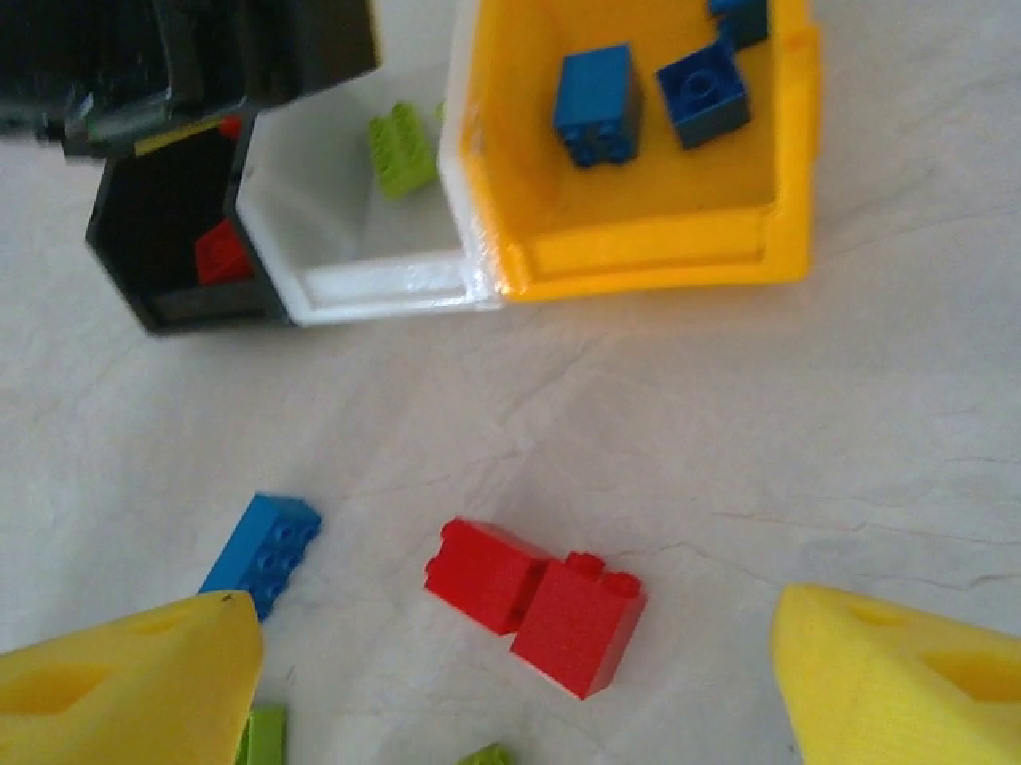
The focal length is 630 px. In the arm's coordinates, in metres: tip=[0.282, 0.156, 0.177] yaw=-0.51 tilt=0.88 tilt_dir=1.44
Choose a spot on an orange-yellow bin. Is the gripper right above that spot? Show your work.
Orange-yellow bin: at (638, 257)
Spot straight below the gripper: (695, 609)
Error right in the image ≈ 0.000 m
Error up in the image ≈ 0.129 m
Image right, in the arm's axes = (cos(yaw), sin(yaw)) = (cos(-0.51), sin(-0.51)) = (0.873, -0.488)
Image up, in the arm's axes = (-sin(yaw), cos(yaw)) = (0.488, 0.873)
Move = error right · image right + error up · image up = 0.000 · (0.873, -0.488) + 0.129 · (0.488, 0.873) = (0.063, 0.113) m
New position = tip + move = (0.282, 0.156) + (0.063, 0.113) = (0.345, 0.269) m
Distance to move = √(0.063² + 0.113²) = 0.129 m
Lined up (within 0.02 m)? 0.129 ≥ 0.02, so no
